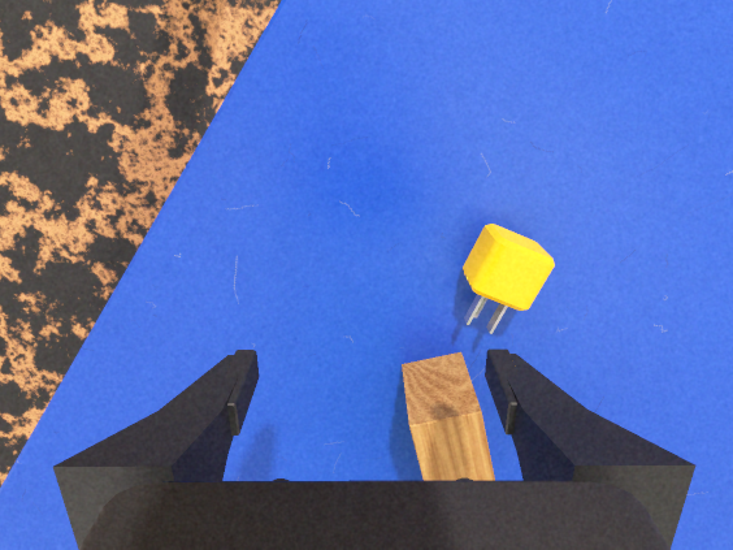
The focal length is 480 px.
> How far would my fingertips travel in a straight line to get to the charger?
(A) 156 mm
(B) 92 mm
(B)
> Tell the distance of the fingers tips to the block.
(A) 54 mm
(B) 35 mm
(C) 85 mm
(C)
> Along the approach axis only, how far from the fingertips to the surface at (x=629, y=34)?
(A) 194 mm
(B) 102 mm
(B)
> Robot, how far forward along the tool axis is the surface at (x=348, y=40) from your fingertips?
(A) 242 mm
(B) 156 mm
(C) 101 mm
(C)
